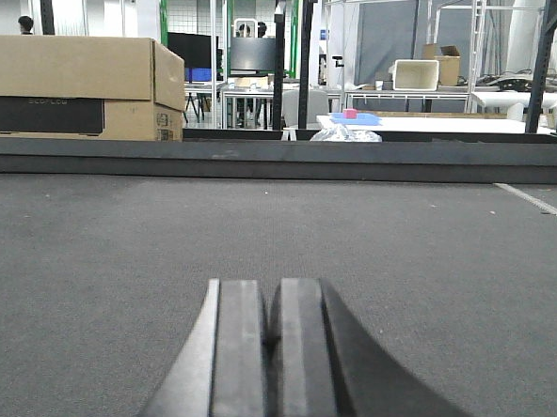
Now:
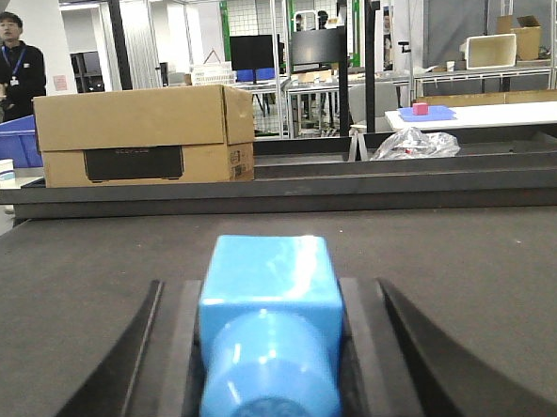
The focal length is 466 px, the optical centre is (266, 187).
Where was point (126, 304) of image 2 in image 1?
[24, 241]
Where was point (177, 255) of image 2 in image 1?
[89, 205]
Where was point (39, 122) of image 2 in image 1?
out of view
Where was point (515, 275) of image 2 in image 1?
[429, 229]
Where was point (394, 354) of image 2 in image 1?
on the gripper
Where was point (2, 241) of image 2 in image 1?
out of view
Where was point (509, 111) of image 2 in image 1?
[429, 122]
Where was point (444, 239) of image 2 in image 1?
[365, 201]
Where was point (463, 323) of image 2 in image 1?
[379, 261]
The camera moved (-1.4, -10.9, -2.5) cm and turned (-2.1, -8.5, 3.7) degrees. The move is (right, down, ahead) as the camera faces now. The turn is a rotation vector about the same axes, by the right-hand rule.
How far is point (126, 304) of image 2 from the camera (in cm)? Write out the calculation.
Same point in image 1: (24, 241)
Lens distortion: small
With the camera's turn undone = (24, 241) rotated by (2.1, 8.5, -3.7) degrees = (110, 233)
Parallax in y = 233 - 304 = -71 px
Pixels from centre = 233 - 187 = 46 px
Depth = (focal length * move down - pixels from centre * move ahead) / parallax = (466 * (-10.9) - 46 * (-2.5)) / (-71) = (-5079.4 - (-115)) / (-71) = -4964.4 / (-71) = 69.9 cm
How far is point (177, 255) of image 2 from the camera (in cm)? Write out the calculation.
Same point in image 1: (89, 205)
Lens distortion: small
With the camera's turn undone = (89, 205) rotated by (2.1, 8.5, -3.7) degrees = (165, 196)
Parallax in y = 196 - 255 = -59 px
Pixels from centre = 196 - 187 = 9 px
Depth = (focal length * move down - pixels from centre * move ahead) / parallax = (466 * (-10.9) - 9 * (-2.5)) / (-59) = (-5079.4 - (-22.5)) / (-59) = -5056.9 / (-59) = 85.7 cm
